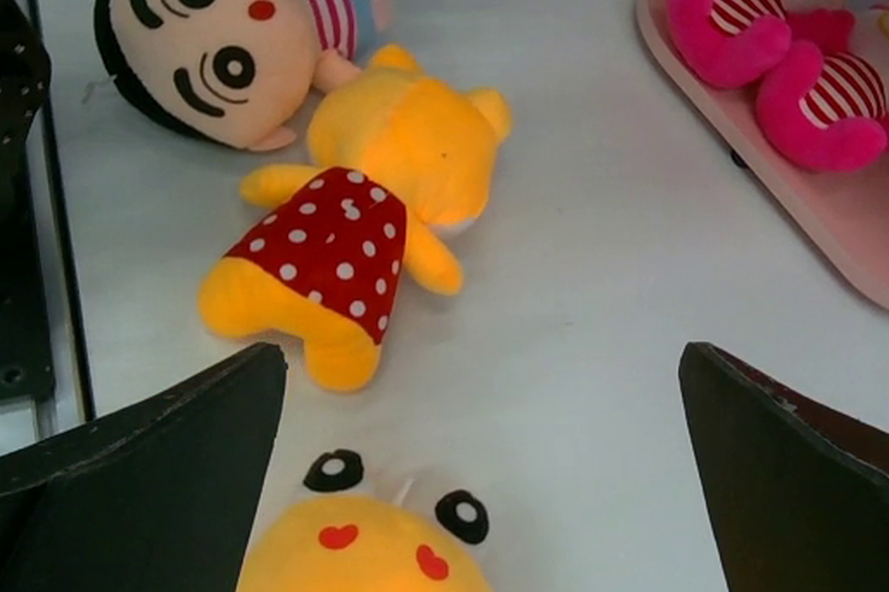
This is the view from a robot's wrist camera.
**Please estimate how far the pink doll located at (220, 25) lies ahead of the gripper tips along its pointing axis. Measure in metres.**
0.230 m.

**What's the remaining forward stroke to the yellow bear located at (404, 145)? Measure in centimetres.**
19.9 cm.

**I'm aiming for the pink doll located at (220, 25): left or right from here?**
Left.

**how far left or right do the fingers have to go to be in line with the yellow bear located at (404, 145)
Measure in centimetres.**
4.6 cm left.

